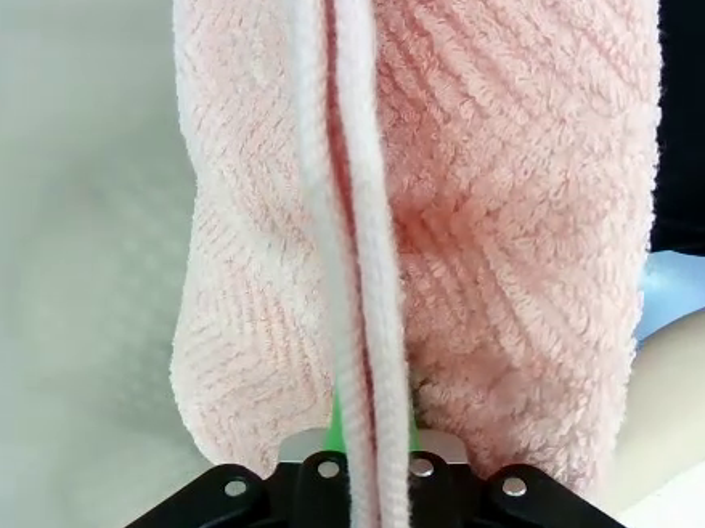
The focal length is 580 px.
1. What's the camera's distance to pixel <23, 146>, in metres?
roughly 0.406 metres
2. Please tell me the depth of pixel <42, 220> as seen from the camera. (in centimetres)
roughly 42.6 centimetres
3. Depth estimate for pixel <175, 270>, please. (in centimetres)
roughly 48.9 centimetres
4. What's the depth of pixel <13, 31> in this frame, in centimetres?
roughly 37.8 centimetres
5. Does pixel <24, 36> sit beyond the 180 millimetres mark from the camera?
yes
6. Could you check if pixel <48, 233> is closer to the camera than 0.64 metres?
yes
